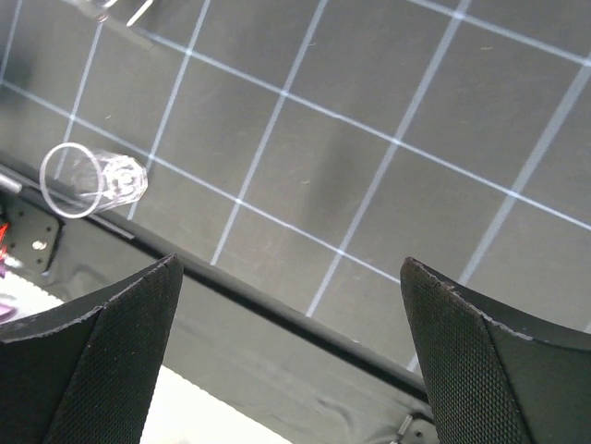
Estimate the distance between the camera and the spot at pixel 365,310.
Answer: 33.1 cm
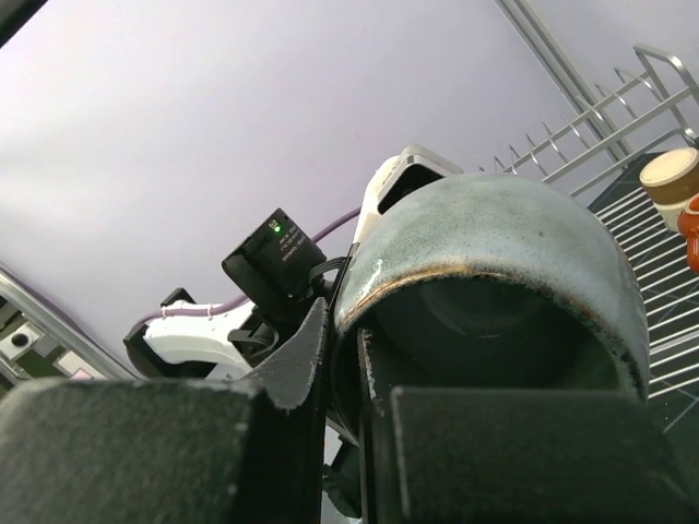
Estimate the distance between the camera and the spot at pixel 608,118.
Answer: 85.1 cm
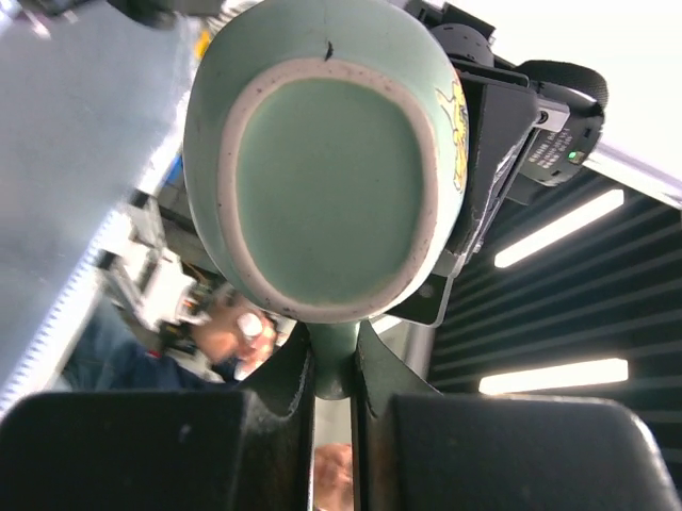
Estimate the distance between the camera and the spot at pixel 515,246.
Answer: 303.5 cm
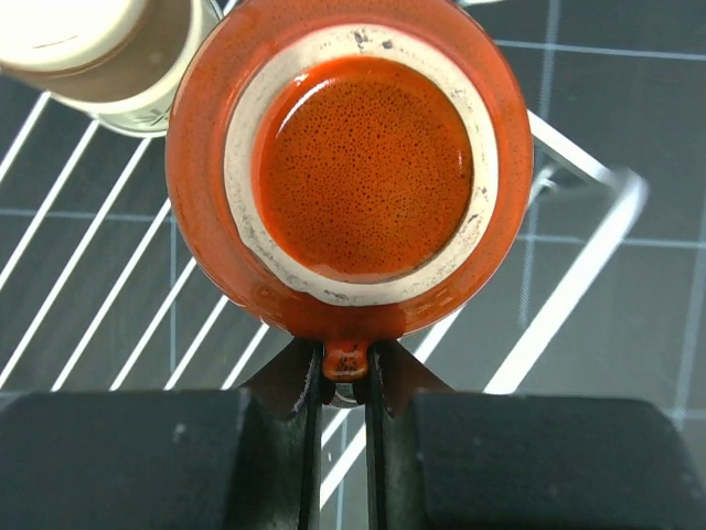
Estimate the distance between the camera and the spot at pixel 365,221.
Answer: 8.6 cm
